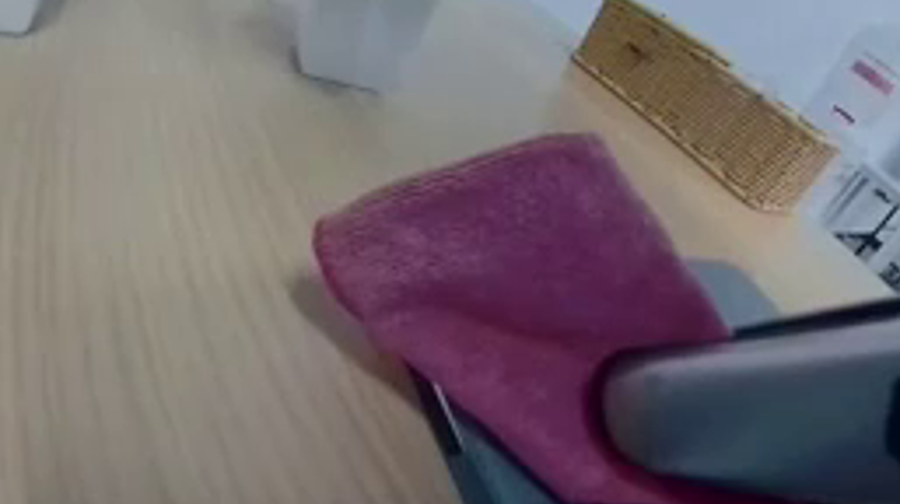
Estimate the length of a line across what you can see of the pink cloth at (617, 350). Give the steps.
Real span ~ 5.8 cm
Edge pixels: (494, 433), (701, 295)
Apparent span = sqrt((701 - 494)**2 + (433 - 295)**2) = 249 px
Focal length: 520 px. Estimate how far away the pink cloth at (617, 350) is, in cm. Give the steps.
Distance from the camera = focal length * real span / apparent span = 520 * 5.8 / 249 = 12.1 cm
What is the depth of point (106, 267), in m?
0.129
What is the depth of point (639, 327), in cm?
11.4
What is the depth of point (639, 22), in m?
0.545
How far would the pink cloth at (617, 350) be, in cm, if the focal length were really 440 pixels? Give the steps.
Distance from the camera = focal length * real span / apparent span = 440 * 5.8 / 249 = 10.2 cm
